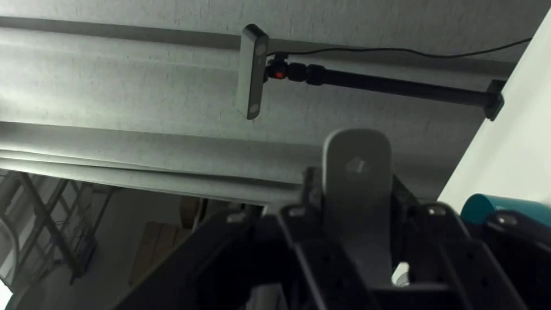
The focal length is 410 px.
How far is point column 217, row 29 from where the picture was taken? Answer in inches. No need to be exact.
Point column 217, row 29 sits about 50in away.
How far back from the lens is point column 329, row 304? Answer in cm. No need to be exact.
Looks like 8cm.
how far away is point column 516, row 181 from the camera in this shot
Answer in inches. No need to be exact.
It's roughly 24in from the lens.
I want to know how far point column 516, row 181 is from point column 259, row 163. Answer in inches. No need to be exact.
About 43in apart.
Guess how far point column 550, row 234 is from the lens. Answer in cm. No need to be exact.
Point column 550, row 234 sits about 12cm away.
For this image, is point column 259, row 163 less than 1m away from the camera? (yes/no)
no
